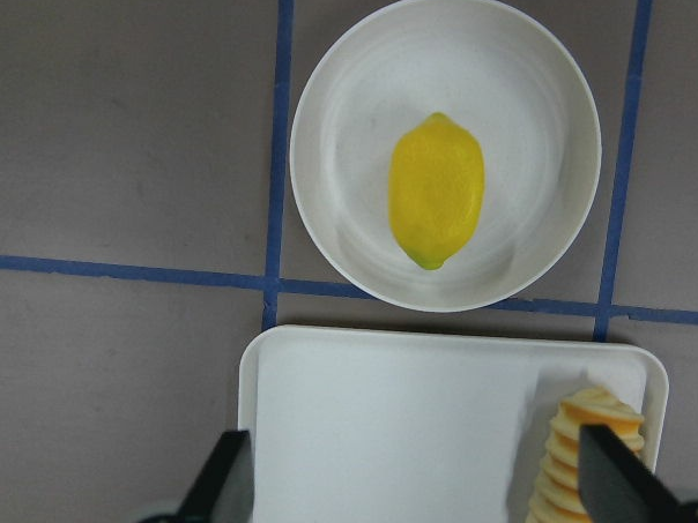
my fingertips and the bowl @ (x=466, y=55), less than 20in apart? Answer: yes
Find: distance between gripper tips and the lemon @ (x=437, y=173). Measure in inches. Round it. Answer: 7in
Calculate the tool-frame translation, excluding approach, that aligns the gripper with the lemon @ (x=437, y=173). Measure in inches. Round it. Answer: 1in to the right / 3in up
